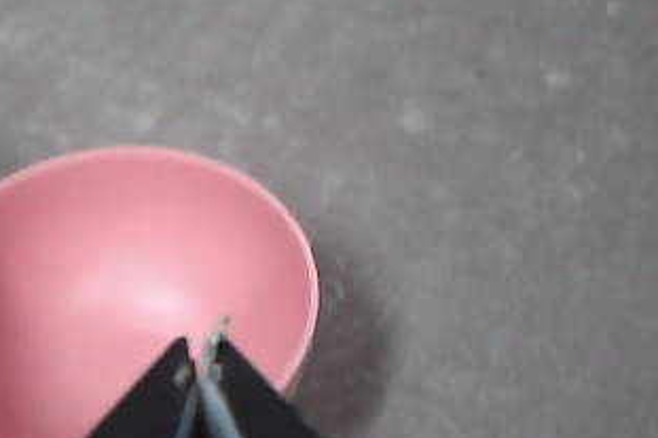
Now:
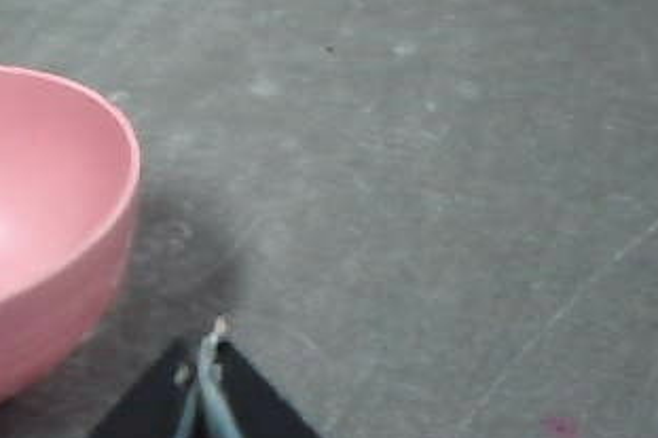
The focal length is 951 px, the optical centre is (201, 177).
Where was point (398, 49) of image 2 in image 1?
[550, 79]
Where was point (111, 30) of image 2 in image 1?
[263, 35]
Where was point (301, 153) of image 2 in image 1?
[450, 206]
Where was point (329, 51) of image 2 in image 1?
[479, 78]
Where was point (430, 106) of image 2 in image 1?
[579, 157]
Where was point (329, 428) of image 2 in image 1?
out of view
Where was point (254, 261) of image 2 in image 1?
[404, 332]
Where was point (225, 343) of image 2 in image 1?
on the gripper
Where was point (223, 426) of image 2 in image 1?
on the gripper
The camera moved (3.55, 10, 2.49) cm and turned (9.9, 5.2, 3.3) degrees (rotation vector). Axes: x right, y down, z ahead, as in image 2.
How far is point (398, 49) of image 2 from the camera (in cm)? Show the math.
Same point in image 1: (550, 79)
Lens distortion: small
With the camera's turn undone = (550, 79) rotated by (-9.9, -5.2, -3.3) degrees = (452, 227)
Disparity in y = 227 − 49 = 178 px
Pixels from centre = 227 − 177 = 50 px
Depth = (focal length × move down − pixels from centre × move ahead) ÷ disparity = (951 × 10 − 50 × 2.49) ÷ 178 = (9510 − 124.5) ÷ 178 = 9385.5 ÷ 178 = 52.7 cm
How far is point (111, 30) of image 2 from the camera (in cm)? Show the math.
Same point in image 1: (263, 35)
Lens distortion: small
With the camera's turn undone = (263, 35) rotated by (-9.9, -5.2, -3.3) degrees = (173, 200)
Disparity in y = 200 − 30 = 170 px
Pixels from centre = 200 − 177 = 23 px
Depth = (focal length × move down − pixels from centre × move ahead) ÷ disparity = (951 × 10 − 23 × 2.49) ÷ 170 = (9510 − 57.27) ÷ 170 = 9452.73 ÷ 170 = 55.6 cm
